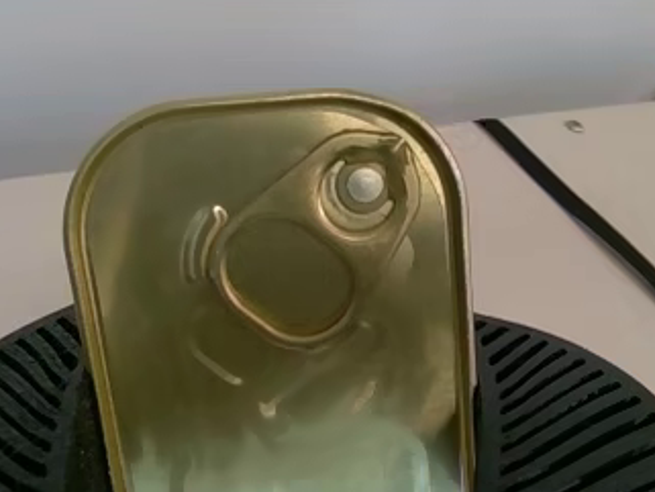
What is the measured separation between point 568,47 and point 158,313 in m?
0.619

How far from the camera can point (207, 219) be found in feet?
0.347

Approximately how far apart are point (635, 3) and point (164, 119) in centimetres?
64.9

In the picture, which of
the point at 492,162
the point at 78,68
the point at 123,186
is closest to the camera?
the point at 123,186

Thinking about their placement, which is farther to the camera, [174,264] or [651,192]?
[651,192]

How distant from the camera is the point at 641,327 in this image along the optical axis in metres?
0.449

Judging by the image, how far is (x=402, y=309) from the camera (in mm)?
107

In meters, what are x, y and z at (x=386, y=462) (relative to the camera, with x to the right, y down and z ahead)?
(0.008, 0.030, 0.108)

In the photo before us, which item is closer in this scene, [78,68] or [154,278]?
[154,278]

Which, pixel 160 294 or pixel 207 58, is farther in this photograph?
pixel 207 58

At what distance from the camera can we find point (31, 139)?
444 mm

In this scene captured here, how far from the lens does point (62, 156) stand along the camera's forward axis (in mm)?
463

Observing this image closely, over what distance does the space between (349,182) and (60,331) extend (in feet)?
0.160

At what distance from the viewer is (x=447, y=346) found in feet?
0.352

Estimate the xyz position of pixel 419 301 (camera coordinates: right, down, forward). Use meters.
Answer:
(0.012, 0.008, 0.107)

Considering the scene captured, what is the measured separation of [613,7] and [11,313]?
1.743ft

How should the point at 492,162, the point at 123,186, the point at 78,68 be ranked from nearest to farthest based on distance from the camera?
the point at 123,186
the point at 78,68
the point at 492,162

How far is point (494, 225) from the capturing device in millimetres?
483

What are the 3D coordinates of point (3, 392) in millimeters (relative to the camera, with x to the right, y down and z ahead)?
(-42, 19, 103)

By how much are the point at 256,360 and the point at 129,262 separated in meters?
0.021

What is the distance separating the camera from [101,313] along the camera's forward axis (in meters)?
0.105

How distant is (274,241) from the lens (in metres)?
0.106

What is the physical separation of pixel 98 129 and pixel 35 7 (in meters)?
0.084
